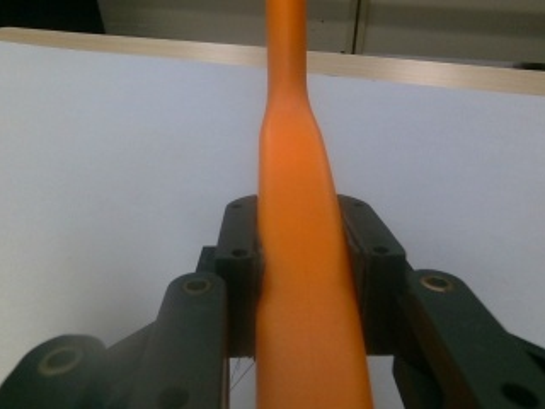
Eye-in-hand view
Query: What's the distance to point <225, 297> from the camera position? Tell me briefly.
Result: Roughly 0.069 metres from the viewpoint.
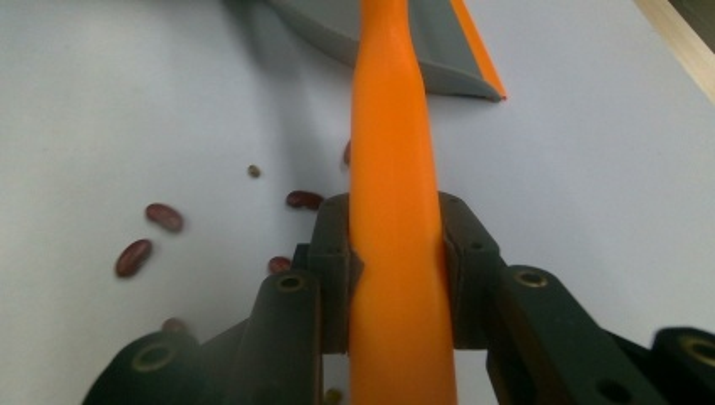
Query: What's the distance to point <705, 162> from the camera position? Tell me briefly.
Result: Roughly 0.225 metres from the viewpoint.
